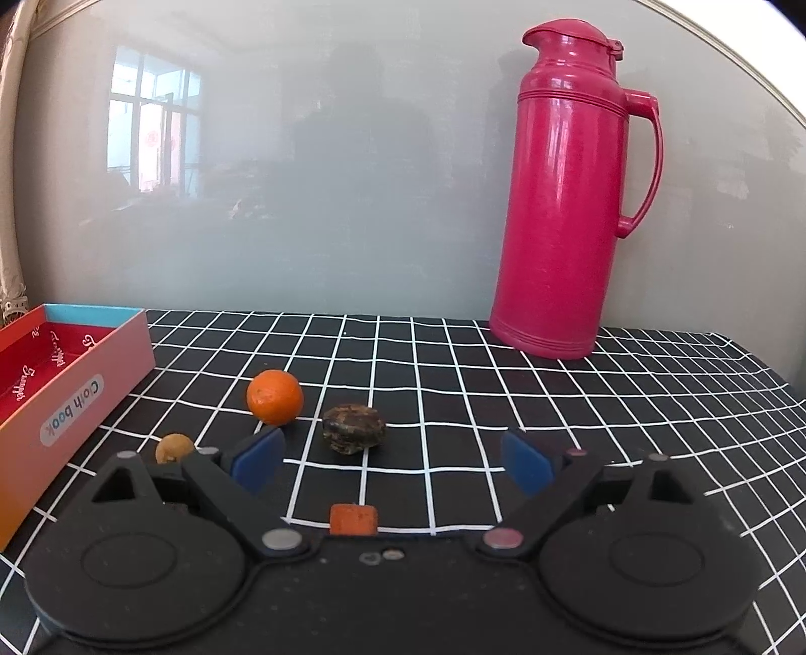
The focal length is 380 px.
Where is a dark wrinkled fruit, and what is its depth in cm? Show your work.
Position in the image: (353, 428)
Edge pixels: (324, 438), (380, 416)
Apparent size = √((380 - 324)² + (438 - 416)²) = 60 px
Physical size ≈ 3.8 cm
Distance from the camera = focal length × physical size / apparent size = 380 × 3.8 / 60 = 24.1 cm
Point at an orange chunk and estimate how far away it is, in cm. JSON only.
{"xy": [352, 519], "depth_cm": 15.6}
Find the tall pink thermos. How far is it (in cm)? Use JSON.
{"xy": [564, 201], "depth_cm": 32.9}
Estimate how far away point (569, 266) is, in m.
0.351
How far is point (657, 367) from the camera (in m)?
0.375
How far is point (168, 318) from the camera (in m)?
0.410
